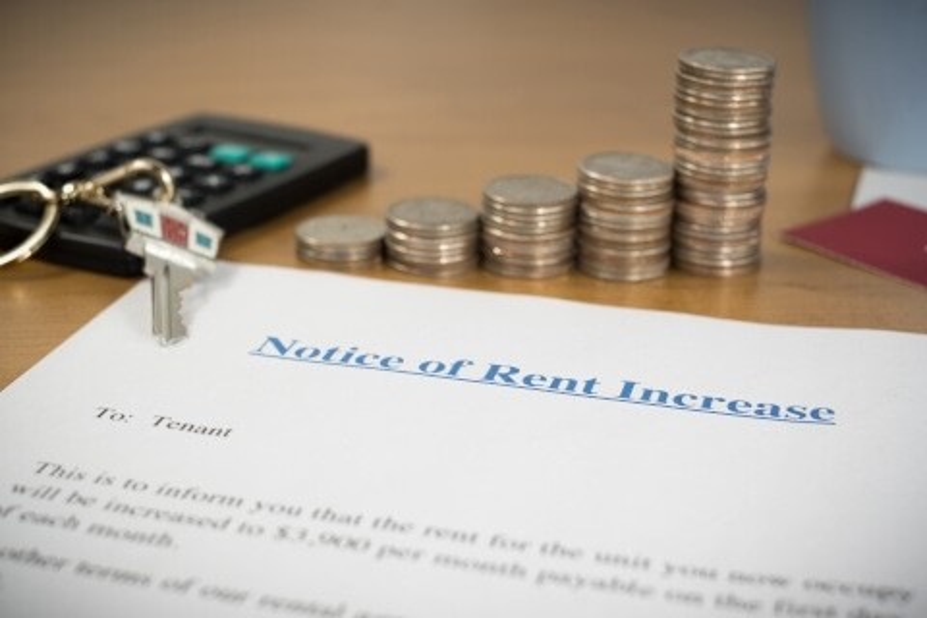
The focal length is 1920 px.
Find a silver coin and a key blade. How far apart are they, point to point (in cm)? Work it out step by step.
Silver coin: pixel (727, 62), depth: about 47.3 cm
Key blade: pixel (168, 290), depth: about 45.3 cm
Offset across the image: about 14.6 cm
Depth offset = 47.3 - 45.3 = 2.0 cm
Total distance = sqrt(offset across the image^2 + depth offset^2) = sqrt(14.6^2 + 2.0^2) = 14.7 cm
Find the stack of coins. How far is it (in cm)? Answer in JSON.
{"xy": [721, 159], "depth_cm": 47.6}
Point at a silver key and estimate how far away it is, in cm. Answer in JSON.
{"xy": [168, 257], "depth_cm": 46.2}
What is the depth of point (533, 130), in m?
0.603
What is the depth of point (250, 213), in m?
0.509
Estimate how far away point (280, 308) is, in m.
0.466
